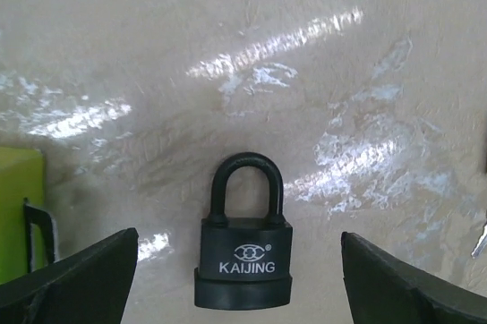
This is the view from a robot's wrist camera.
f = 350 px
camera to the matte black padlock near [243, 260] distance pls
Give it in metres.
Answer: About 0.194 m.
